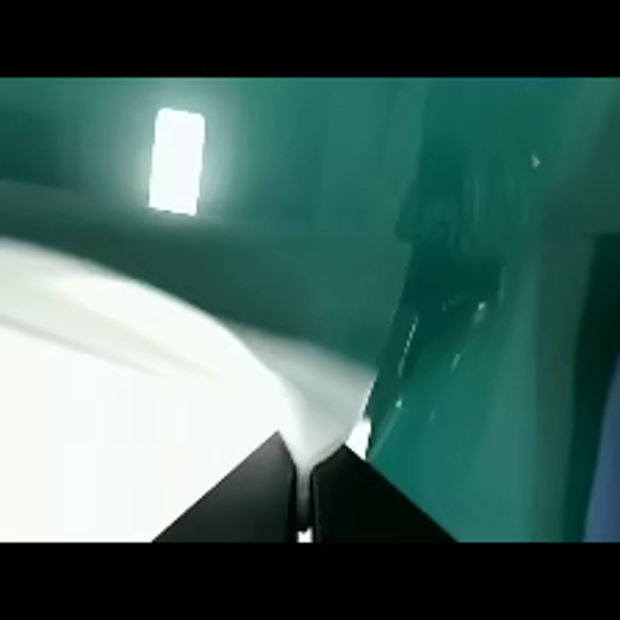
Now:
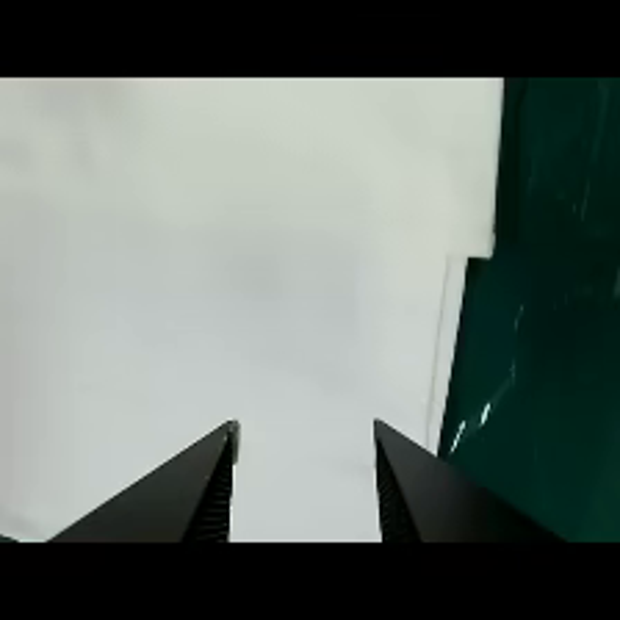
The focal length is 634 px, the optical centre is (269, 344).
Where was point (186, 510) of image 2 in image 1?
on the gripper
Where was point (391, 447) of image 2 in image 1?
on the gripper
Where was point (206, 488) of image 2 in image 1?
on the gripper
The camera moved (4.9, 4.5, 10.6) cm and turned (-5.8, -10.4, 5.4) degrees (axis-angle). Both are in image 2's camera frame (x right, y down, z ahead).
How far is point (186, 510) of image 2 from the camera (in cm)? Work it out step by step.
In image 1: it moves with the camera, so can't triangulate
Estimated depth ≈ 11.2 cm
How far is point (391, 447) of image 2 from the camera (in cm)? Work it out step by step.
In image 1: it moves with the camera, so can't triangulate
Estimated depth ≈ 15.7 cm
